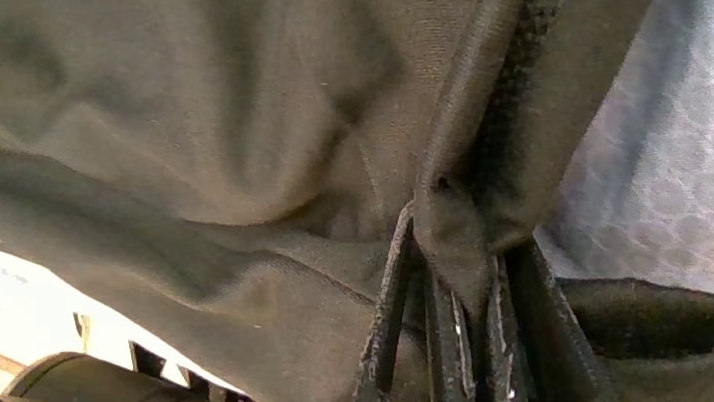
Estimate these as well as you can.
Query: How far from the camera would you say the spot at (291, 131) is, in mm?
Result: ~137 mm
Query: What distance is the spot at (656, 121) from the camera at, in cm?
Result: ~11 cm
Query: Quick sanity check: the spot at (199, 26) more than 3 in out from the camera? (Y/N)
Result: Y
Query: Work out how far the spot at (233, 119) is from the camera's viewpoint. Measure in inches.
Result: ~6 in
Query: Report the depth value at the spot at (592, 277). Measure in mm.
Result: ~123 mm
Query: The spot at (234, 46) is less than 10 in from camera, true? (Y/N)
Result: Y
